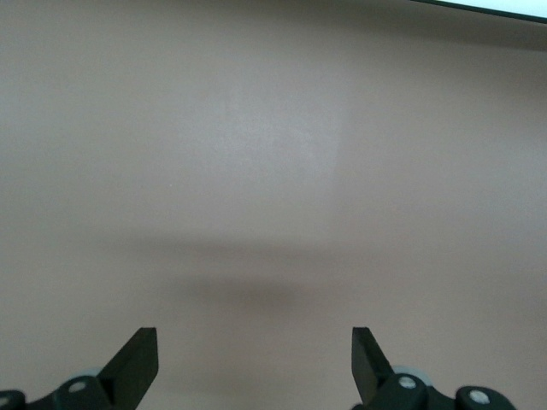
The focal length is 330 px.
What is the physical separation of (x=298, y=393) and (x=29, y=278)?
505mm

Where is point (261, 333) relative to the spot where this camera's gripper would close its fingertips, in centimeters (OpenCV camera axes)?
(-1.5, 15.8, 41.8)

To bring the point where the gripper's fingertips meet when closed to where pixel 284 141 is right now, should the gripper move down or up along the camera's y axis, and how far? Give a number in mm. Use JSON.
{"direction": "up", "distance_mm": 176}

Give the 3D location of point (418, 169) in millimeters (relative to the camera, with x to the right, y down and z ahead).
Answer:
(251, -69, 582)

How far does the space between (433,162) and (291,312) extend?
364 mm

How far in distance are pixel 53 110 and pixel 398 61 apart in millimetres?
580

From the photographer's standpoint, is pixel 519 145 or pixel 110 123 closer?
pixel 110 123

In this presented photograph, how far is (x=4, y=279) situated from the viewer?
54.5 centimetres

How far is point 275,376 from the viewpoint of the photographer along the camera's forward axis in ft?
1.94

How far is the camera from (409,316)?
0.60 metres

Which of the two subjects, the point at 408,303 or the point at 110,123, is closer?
the point at 110,123

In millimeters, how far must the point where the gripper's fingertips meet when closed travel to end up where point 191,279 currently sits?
429

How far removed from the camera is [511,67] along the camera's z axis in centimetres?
58.0

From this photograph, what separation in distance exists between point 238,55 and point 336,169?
0.823 ft

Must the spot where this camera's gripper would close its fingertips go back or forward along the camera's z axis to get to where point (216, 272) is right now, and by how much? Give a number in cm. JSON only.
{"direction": "forward", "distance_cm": 40.5}

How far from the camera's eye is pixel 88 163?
0.54 meters

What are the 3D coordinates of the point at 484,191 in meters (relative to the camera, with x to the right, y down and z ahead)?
(0.375, -0.031, 0.593)

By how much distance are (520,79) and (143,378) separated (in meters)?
0.73

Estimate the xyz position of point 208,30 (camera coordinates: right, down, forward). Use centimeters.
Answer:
(-11.2, -29.3, 54.0)

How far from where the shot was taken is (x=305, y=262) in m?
0.58

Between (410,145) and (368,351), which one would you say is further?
(410,145)

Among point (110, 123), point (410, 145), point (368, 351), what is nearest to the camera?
point (368, 351)

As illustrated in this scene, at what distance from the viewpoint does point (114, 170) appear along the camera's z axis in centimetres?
54.5

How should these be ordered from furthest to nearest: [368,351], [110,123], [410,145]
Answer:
[410,145], [110,123], [368,351]

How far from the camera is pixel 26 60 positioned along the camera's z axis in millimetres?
524

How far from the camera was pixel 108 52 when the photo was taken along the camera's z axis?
1.745ft

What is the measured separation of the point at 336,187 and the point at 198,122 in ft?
0.84
